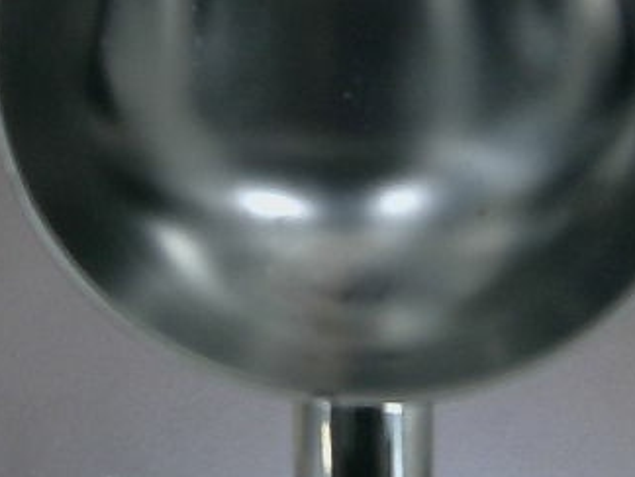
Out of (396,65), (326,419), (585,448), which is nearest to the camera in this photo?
(326,419)

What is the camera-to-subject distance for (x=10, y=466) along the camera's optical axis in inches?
16.58

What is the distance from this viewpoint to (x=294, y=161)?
0.399ft

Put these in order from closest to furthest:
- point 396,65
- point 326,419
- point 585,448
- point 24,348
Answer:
point 326,419
point 396,65
point 24,348
point 585,448

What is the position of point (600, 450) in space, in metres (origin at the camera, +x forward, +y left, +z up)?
(0.447, -0.135, -0.101)

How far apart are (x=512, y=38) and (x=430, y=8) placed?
0.041 ft

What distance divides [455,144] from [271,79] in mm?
27

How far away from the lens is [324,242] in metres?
0.118

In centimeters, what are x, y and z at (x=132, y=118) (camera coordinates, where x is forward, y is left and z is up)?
(12.3, 2.6, 1.6)

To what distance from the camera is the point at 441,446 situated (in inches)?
17.23

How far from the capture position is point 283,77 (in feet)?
0.408

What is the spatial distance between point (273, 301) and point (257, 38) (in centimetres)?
3.7

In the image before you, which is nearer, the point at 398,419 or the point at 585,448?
the point at 398,419

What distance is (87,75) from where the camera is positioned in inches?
4.92

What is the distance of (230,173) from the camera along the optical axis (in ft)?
0.397

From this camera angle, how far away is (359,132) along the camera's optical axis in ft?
0.407

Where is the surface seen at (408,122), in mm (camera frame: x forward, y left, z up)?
(125, -13, 16)

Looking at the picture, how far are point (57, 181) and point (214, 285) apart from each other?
2.7 centimetres

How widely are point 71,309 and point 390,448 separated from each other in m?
0.315

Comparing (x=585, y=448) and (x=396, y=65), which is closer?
(x=396, y=65)

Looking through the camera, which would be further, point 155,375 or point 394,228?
point 155,375

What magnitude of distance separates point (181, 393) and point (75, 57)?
0.306m

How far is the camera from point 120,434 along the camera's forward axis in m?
0.420
